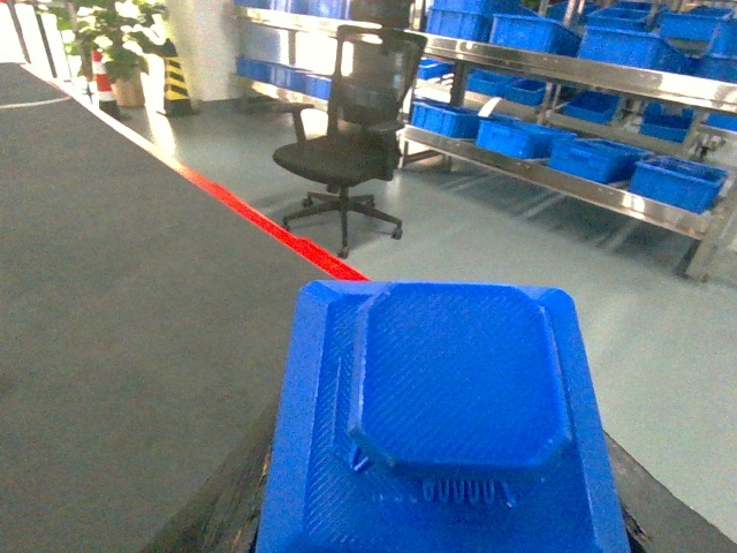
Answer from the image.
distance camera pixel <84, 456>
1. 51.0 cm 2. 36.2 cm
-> 2. 36.2 cm
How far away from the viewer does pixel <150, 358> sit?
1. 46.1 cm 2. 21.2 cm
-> 1. 46.1 cm
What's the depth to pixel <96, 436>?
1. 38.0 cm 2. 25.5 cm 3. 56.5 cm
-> 1. 38.0 cm
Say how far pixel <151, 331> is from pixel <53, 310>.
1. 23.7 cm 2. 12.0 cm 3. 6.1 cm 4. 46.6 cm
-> 2. 12.0 cm
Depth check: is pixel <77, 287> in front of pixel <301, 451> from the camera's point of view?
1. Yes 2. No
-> 2. No
